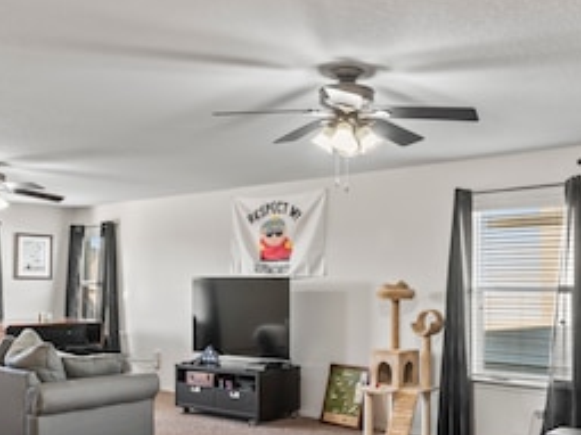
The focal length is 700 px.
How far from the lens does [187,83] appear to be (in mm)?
3790

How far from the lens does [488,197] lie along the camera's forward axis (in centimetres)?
557

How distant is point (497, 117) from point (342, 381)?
318 centimetres

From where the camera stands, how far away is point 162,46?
10.7 feet

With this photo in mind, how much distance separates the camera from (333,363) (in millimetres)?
6585

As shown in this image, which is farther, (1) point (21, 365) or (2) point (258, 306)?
(2) point (258, 306)

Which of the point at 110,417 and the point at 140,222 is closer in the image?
the point at 110,417

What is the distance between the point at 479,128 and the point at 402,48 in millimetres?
1627

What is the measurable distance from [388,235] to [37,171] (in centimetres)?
327

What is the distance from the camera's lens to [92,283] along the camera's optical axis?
949 centimetres

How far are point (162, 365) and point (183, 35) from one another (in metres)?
6.07

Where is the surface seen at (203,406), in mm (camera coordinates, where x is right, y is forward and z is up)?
(-827, 6841, -1876)

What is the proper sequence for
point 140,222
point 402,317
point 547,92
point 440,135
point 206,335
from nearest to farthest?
1. point 547,92
2. point 440,135
3. point 402,317
4. point 206,335
5. point 140,222

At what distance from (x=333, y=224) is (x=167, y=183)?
6.09 ft

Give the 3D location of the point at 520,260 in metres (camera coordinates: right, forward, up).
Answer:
(1.85, 5.38, -0.35)

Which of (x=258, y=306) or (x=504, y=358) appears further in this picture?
(x=258, y=306)

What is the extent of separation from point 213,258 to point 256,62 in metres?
4.78

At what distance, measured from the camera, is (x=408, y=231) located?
6.08 m

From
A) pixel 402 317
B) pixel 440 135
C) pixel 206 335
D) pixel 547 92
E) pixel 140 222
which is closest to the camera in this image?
pixel 547 92

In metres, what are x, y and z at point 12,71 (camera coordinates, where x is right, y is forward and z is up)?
(-1.35, 3.74, 0.70)

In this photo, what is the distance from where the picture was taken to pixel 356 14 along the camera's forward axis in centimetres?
281

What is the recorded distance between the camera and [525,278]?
5.33 metres

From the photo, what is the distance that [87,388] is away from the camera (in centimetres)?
484
